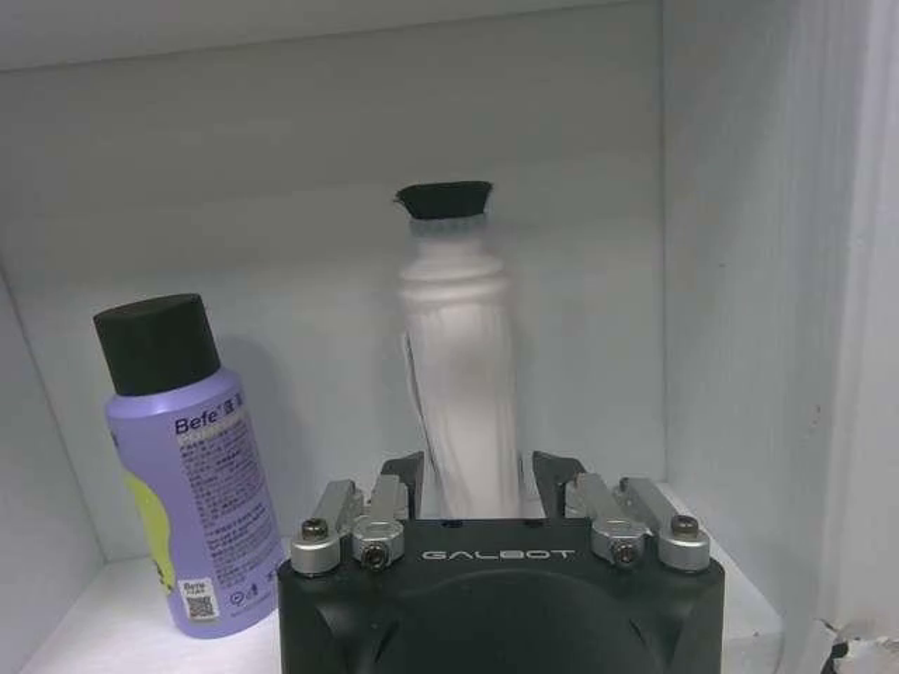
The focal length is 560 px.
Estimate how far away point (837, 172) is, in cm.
12.5
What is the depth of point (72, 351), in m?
0.231
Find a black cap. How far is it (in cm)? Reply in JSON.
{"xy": [158, 343], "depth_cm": 18.0}
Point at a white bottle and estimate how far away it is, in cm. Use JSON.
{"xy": [454, 291], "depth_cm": 18.1}
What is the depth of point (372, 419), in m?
0.248
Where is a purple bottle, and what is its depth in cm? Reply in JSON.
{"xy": [179, 420], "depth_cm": 18.2}
